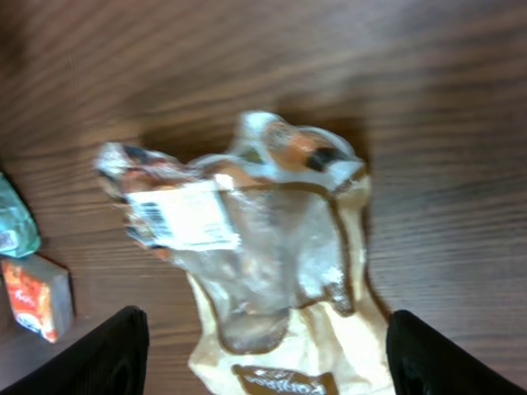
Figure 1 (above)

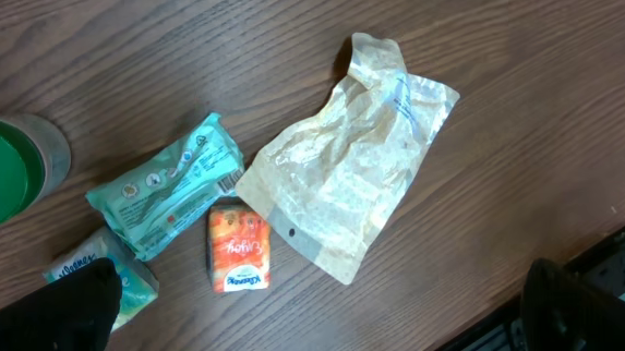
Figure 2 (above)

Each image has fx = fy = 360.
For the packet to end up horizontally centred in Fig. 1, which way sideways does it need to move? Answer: right
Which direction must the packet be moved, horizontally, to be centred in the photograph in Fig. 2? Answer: right
